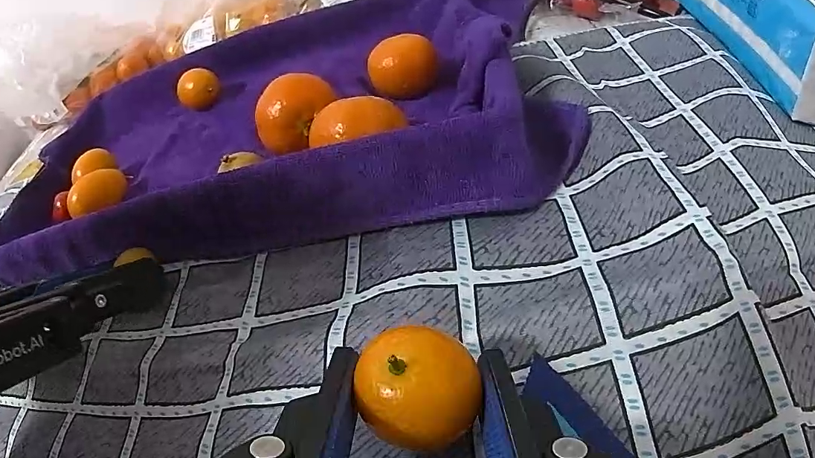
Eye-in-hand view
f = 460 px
Query: Starting at the blue tissue pack in the picture, which direction, left or right, leads horizontally to the mandarin seen at column 416, row 386?
[A] right
[B] left
Result: B
Query: If the arm picks up the blue tissue pack and sets it down on the yellow-green fruit seen at column 135, row 256, is its sideways motion in the image leftward?
[A] yes
[B] no
Result: A
Query: If a laser dot intended for the mandarin seen at column 416, row 386 fell on the yellow-green fruit seen at column 135, row 256, would the dot be off to the left or right of where it should be?
[A] left
[B] right
Result: A
